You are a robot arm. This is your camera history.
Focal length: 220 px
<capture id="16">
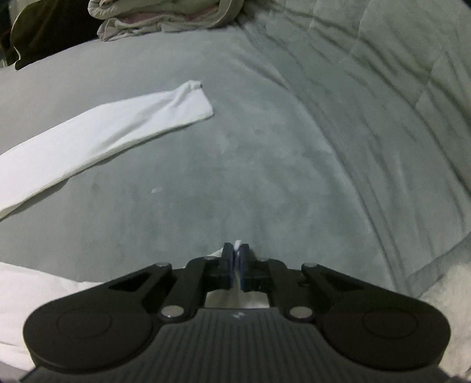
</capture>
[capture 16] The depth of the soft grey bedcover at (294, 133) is 9.2 inches.
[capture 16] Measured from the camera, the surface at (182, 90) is 10.4 inches away.
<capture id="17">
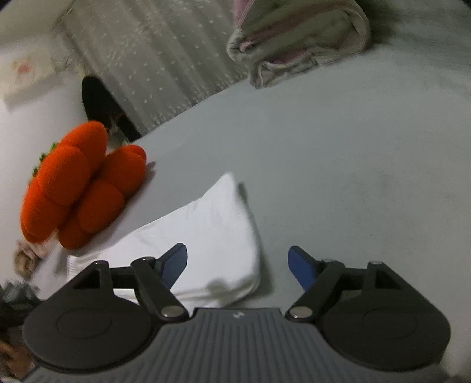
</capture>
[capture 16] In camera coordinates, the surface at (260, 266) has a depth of 3.9 inches.
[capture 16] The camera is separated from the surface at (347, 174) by 8.0 inches.
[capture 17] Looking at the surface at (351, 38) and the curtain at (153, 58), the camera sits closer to the surface at (351, 38).
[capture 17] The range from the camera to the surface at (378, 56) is 15.5 inches.
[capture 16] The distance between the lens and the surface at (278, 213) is 6.9 inches.
